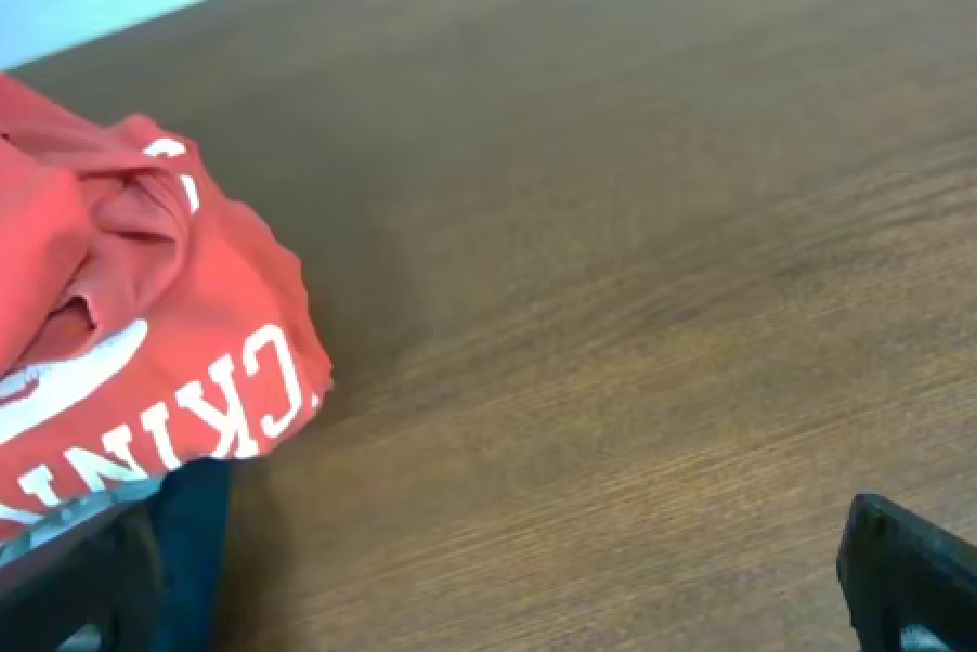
Input: Would you need to slide right to line up with the fabric at (x=66, y=347)?
Output: No
Input: How far is the fabric at (x=66, y=347) in front of your fingers, counting only the direction they point? Use a full sentence.
Output: Counting only the direction the gripper points, the fabric at (x=66, y=347) is ahead of the jaw tips by 5.3 in.
